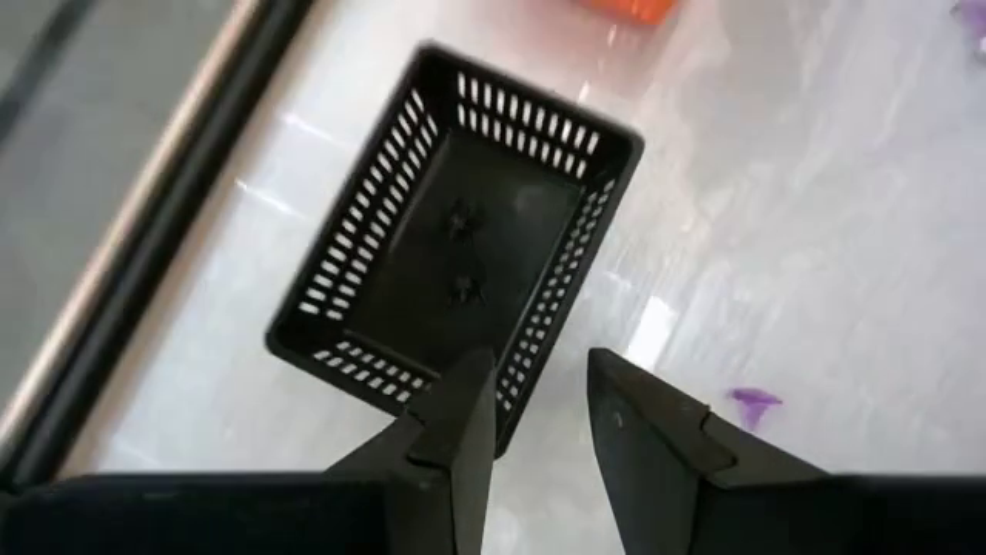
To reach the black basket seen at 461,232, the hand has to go left.
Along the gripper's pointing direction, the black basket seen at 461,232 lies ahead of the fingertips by 16.4 cm.
